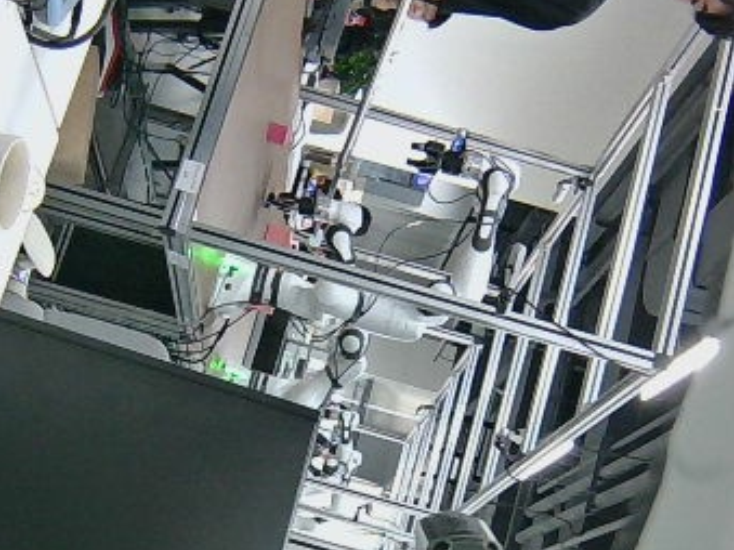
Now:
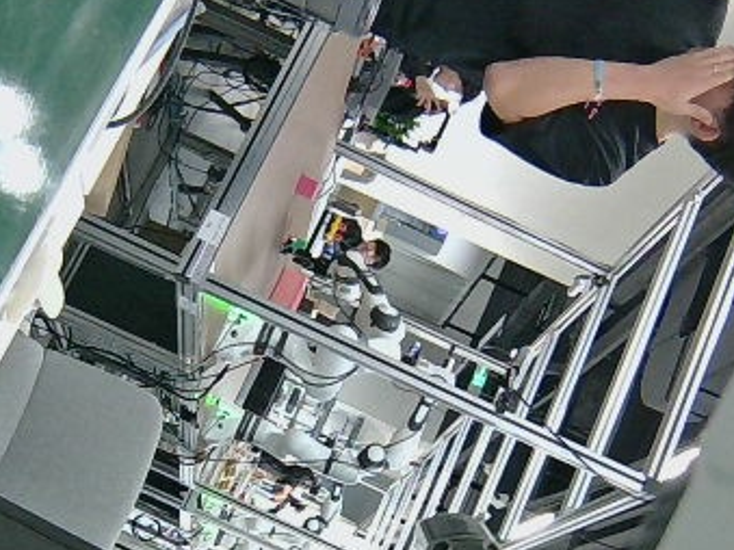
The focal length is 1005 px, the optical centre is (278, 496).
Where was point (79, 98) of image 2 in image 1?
out of view
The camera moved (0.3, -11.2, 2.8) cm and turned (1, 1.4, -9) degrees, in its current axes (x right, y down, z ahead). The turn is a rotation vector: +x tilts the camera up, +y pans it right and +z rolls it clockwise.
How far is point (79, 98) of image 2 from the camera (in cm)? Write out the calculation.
Match in image 1: out of view, so can't triangulate
Depth ≈ 24.6 cm
